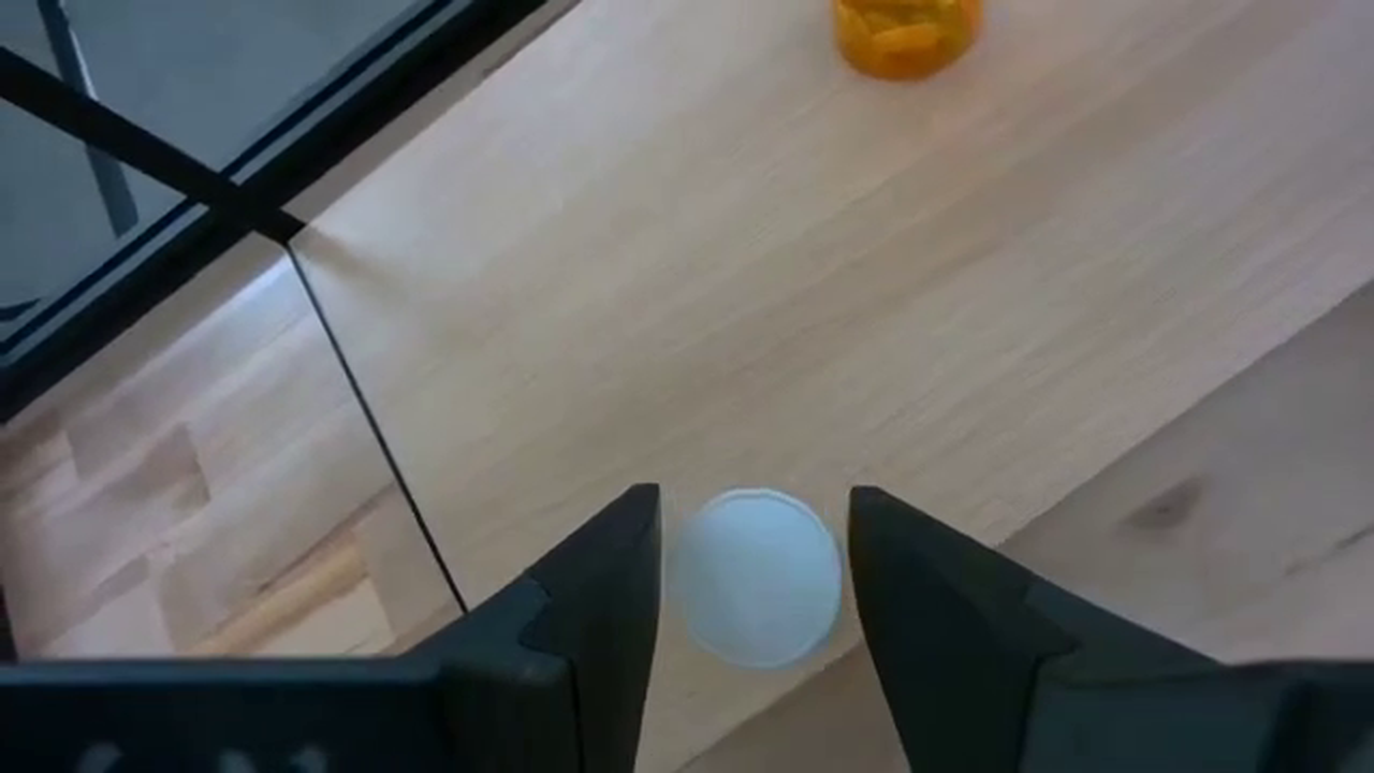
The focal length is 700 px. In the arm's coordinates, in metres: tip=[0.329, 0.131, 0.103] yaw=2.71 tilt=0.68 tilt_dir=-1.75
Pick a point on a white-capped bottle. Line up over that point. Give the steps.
White-capped bottle: at (754, 574)
Where the gripper would land: (757, 514)
Offset right in the picture ≈ 0.000 m
Offset up in the picture ≈ -0.010 m
Picture right, in the arm's axes = (cos(yaw), sin(yaw)) = (cos(2.71), sin(2.71)) = (-0.908, 0.418)
Picture up, in the arm's axes = (-sin(yaw), cos(yaw)) = (-0.418, -0.908)
Move = offset right · picture right + offset up · picture up = 0.000 · (-0.908, 0.418) + (-0.010) · (-0.418, -0.908) = (0.004, 0.009) m
Goal = tip + move = (0.329, 0.131) + (0.004, 0.009) = (0.333, 0.140) m
Distance to move = √(0.004² + 0.009²) = 0.010 m
Lined up already (within 0.02 m)? 0.010 < 0.02, so yes
